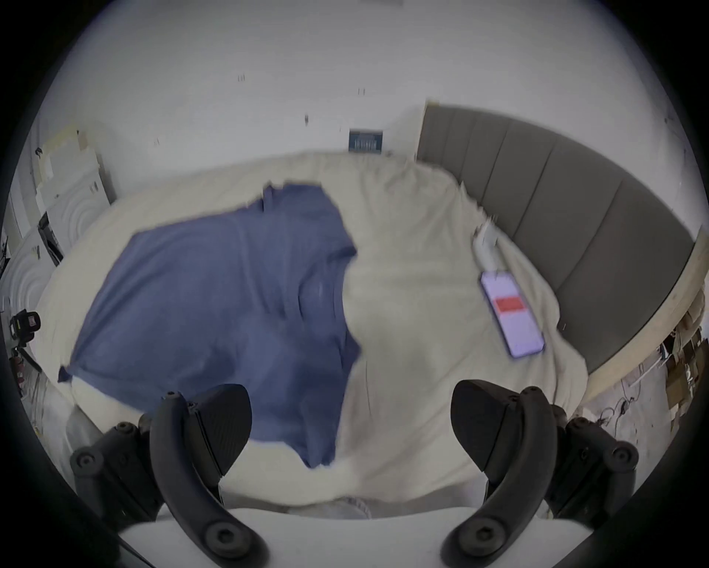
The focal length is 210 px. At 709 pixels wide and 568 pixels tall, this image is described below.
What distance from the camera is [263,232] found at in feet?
1.322

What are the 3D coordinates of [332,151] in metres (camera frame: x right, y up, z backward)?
(-0.117, 0.705, -0.974)

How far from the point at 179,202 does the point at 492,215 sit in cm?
99.2

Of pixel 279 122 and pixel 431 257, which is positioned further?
pixel 279 122

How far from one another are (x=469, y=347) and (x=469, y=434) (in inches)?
8.92

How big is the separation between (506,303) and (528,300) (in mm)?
52

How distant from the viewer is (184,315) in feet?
0.873

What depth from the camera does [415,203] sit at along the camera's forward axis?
0.512m

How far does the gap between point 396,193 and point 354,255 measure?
293 millimetres

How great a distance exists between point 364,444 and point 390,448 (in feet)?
0.093

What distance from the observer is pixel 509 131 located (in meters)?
0.323

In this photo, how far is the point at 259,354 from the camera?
0.239m

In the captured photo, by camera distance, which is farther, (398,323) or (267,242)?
(267,242)

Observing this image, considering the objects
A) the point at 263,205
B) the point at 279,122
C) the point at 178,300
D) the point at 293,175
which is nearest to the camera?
the point at 178,300

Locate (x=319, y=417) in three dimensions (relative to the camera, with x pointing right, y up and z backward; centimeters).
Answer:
(-3.9, -14.5, -19.9)

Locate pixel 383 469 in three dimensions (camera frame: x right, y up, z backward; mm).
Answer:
(30, -197, -165)

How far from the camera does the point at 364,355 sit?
10.09 inches

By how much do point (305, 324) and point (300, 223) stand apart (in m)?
0.243

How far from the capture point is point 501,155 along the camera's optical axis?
0.370 metres

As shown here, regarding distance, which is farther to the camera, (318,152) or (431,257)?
(318,152)

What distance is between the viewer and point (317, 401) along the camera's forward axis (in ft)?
0.692

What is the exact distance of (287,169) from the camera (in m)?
0.702

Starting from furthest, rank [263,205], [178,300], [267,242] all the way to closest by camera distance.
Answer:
[263,205] → [267,242] → [178,300]
